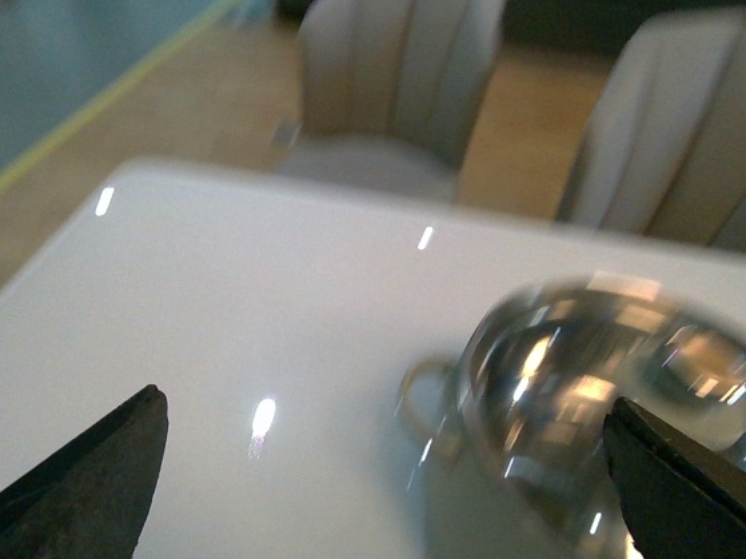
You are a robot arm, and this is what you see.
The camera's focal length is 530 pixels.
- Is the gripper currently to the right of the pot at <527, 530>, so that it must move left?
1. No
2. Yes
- 1
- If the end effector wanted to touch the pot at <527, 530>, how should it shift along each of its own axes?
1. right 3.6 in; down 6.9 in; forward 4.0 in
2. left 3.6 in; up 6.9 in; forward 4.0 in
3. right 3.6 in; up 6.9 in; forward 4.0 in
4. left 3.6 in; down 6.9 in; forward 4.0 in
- 1
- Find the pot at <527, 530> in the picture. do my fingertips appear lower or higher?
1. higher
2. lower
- 1
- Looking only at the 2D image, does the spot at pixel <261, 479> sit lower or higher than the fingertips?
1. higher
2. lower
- 2
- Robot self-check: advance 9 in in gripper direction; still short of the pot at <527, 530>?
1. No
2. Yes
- 1
